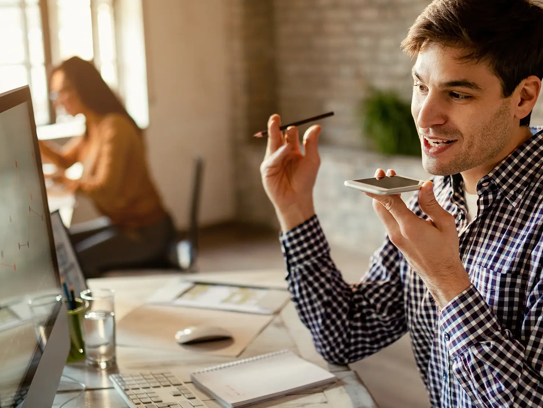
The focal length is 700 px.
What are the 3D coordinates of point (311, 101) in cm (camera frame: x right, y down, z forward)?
(30, -78, 531)

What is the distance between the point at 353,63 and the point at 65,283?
3.85m

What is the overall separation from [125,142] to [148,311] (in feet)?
5.60

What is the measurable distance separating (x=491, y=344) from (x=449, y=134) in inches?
14.0

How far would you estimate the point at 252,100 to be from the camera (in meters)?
5.39

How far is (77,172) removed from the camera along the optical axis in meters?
3.44

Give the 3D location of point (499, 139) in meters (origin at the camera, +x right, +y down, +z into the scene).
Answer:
(0.39, -0.11, 1.19)

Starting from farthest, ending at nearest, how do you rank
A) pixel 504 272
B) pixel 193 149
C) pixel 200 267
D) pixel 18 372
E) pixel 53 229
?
pixel 193 149 > pixel 200 267 > pixel 53 229 > pixel 504 272 > pixel 18 372

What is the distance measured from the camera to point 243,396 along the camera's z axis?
123cm

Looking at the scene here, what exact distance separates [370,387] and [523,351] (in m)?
1.83

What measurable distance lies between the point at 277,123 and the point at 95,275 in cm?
182

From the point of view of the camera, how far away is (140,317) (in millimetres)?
1658

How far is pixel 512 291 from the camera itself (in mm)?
1131

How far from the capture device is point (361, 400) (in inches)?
49.0

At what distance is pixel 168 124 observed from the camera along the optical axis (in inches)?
201

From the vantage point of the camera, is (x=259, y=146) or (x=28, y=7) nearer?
(x=28, y=7)

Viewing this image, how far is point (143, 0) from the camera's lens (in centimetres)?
476

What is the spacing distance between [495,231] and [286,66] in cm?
438

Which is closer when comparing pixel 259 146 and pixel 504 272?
pixel 504 272

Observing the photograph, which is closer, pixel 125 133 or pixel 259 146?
pixel 125 133

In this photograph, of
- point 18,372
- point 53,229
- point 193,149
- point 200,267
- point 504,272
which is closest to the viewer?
point 18,372

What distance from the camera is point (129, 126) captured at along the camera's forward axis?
129 inches

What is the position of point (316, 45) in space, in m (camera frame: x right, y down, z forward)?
(0.34, -1.17, 5.18)
